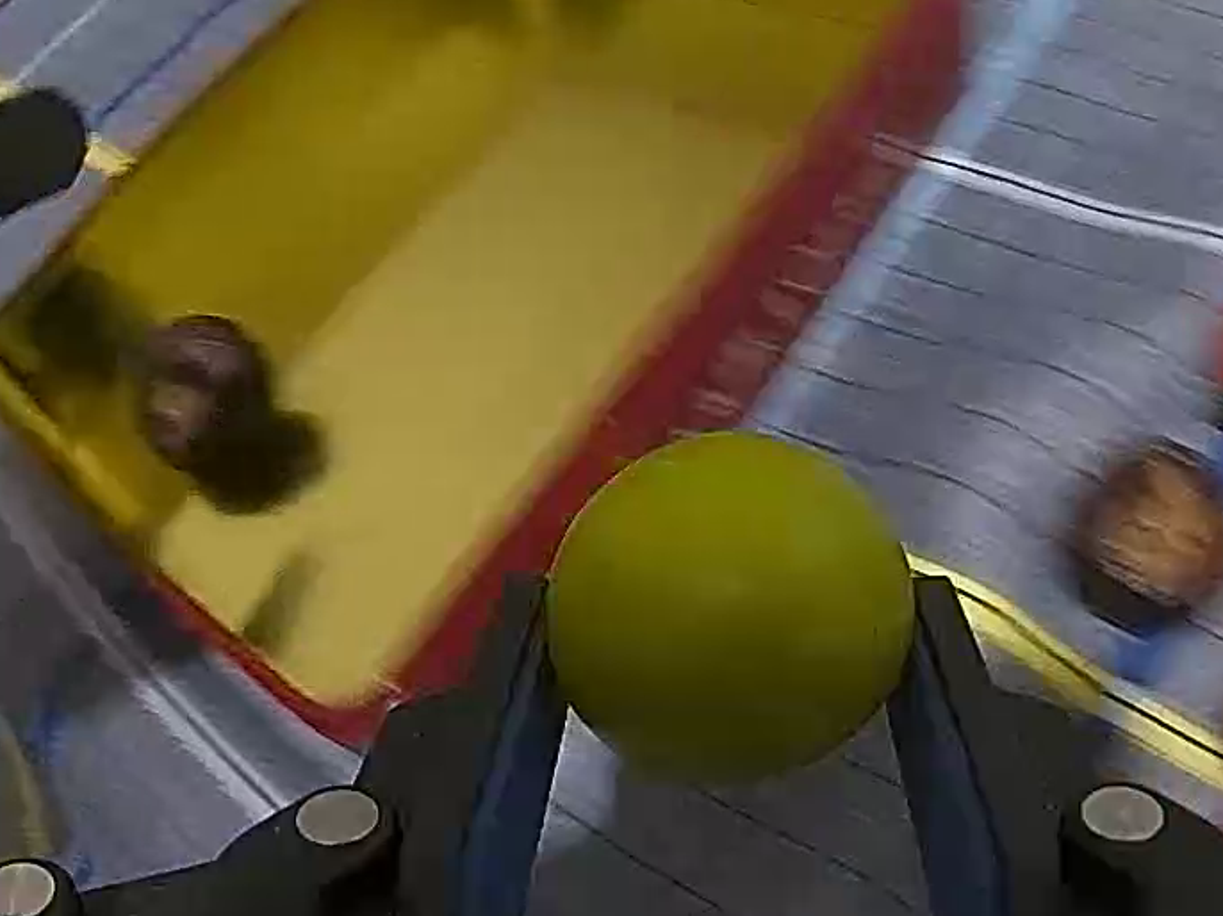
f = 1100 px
Query: check: width of the green round fruit @ [733, 608] < 2 cm?
Result: No.
